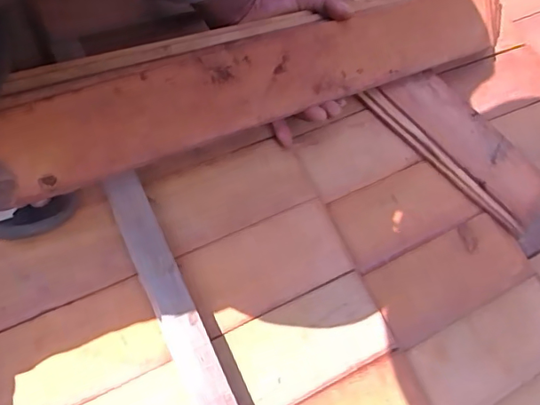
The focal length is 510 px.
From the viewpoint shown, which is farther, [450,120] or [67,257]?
[450,120]

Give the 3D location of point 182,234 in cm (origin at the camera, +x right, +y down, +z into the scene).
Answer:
(-8.5, 3.0, 48.8)

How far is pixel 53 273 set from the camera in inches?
17.52

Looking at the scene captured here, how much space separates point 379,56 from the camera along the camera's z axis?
0.58m

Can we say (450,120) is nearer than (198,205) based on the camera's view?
No

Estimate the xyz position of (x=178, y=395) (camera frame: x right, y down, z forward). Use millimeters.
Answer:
(-81, 170, 457)

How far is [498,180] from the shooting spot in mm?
615

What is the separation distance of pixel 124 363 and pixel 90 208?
0.14 metres

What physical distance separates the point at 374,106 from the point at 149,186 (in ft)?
0.94

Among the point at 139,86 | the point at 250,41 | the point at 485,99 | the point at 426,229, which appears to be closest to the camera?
the point at 139,86

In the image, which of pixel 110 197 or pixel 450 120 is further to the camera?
pixel 450 120

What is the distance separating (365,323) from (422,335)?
6.3 centimetres

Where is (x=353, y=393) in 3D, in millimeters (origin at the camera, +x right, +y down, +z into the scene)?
(77, 177, 502)

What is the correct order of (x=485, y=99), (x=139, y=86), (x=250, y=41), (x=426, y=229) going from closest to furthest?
1. (x=139, y=86)
2. (x=250, y=41)
3. (x=426, y=229)
4. (x=485, y=99)

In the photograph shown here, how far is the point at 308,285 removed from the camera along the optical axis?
0.51m

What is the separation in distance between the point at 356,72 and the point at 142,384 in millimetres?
383

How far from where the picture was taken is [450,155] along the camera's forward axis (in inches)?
23.95

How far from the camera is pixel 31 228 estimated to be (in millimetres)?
433

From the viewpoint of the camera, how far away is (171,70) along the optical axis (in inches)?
17.50

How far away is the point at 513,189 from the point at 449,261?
0.12m

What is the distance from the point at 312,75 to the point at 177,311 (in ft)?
0.89

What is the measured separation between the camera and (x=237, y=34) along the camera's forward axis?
1.636 feet

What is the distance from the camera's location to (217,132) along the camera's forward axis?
18.98 inches
